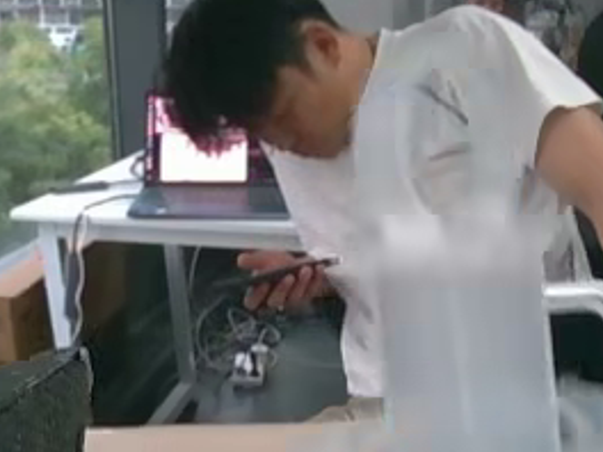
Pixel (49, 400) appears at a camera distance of 8.9 cm.
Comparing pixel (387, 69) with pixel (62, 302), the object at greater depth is pixel (62, 302).
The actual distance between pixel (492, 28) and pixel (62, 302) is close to 93.8 cm.
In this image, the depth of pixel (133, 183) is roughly 175.3 cm.
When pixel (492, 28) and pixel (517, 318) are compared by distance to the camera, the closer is pixel (517, 318).
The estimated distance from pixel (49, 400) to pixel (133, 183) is 169.3 cm.
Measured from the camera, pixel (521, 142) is 99.6 cm away.
